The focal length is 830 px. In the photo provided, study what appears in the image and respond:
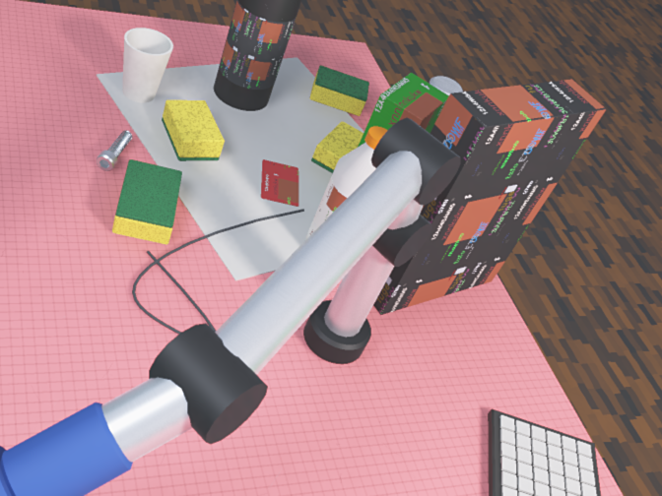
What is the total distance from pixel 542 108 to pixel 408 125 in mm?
216

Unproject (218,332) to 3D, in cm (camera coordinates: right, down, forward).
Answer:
(-8.0, 6.0, 58.7)

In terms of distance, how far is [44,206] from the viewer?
98.0 cm

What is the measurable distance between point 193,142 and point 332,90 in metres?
0.302

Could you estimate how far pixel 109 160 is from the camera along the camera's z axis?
104.3 centimetres

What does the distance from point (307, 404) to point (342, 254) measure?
293 mm

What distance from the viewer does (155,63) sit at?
1.132 m

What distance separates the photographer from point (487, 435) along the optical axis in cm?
95.1

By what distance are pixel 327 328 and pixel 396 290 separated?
113 mm

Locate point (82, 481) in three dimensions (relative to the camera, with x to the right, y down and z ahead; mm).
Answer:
(-162, 152, 533)

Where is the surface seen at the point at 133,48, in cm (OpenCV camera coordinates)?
(-26.8, -27.1, 111.5)

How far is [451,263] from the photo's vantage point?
40.74 inches

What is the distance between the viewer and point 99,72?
1.205 meters

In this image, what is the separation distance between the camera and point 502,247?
108.6 centimetres

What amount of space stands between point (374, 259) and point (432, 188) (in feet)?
0.401

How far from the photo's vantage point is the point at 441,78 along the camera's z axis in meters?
1.238

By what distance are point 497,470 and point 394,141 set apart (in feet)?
1.267

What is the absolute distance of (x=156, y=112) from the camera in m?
1.177
